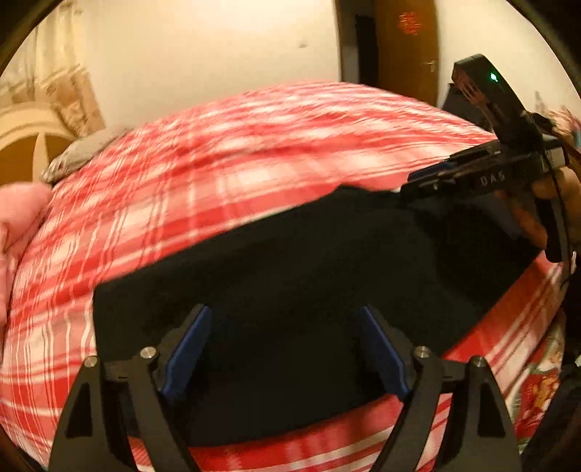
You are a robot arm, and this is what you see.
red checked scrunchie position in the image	not in view
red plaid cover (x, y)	(181, 188)
